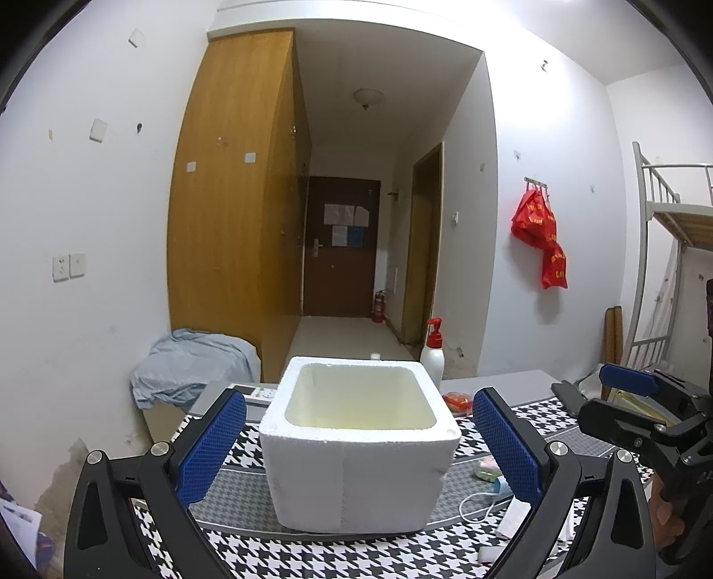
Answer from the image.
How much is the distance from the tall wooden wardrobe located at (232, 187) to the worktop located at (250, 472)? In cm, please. 137.7
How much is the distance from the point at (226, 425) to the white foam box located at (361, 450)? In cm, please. 14.7
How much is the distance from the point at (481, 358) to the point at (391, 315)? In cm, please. 213.9
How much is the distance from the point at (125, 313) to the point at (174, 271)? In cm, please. 45.5
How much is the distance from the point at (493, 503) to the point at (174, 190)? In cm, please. 180.7
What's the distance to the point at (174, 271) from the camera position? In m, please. 1.307
